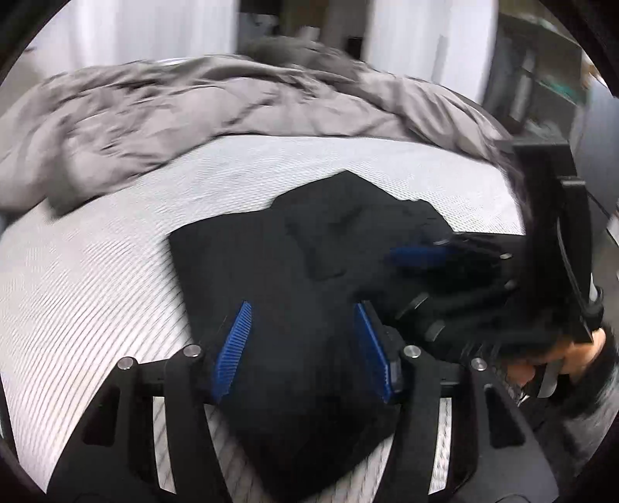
range to the point at <113, 149> ... 16.2 in.
the point at <463, 376> camera distance ... 2.4 in.
deeper of the point at <300, 71> and the point at <376, 360> ... The point at <300, 71>.
sensor-to-point at <203, 348> distance ... 3.0 in.
